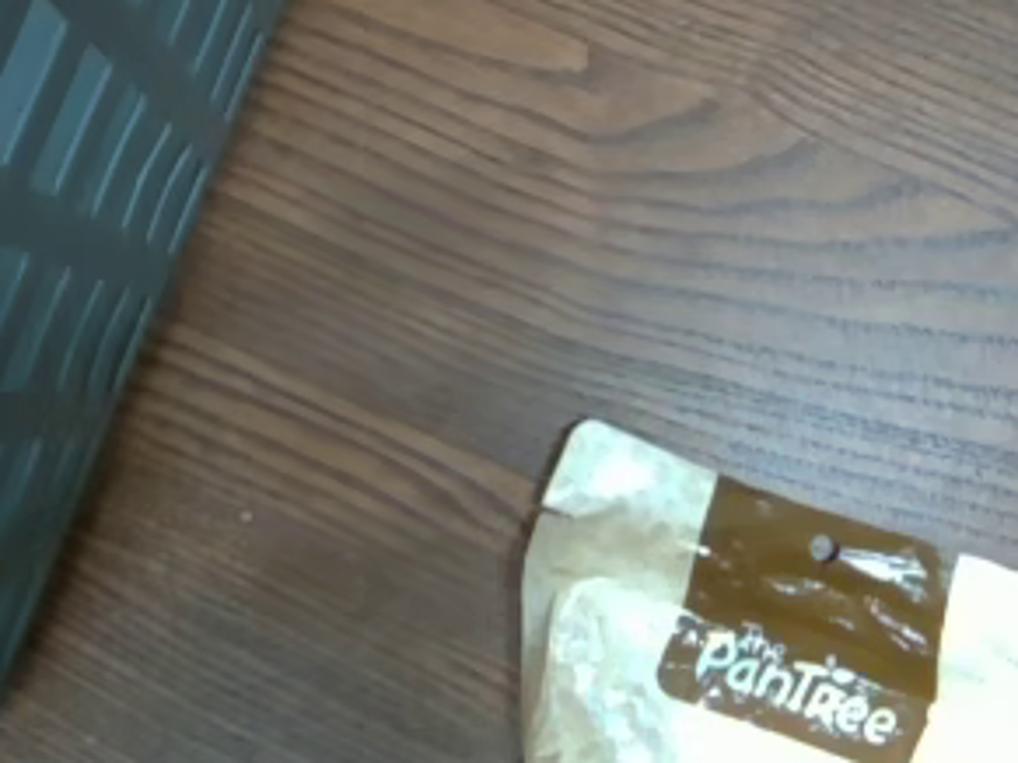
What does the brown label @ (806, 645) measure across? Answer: 6.9 cm
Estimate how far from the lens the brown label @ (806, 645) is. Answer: 30.2 cm
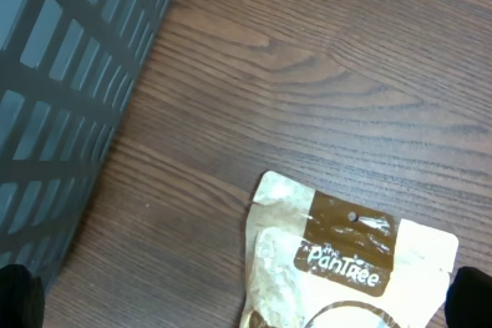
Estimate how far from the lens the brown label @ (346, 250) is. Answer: 30.2 cm
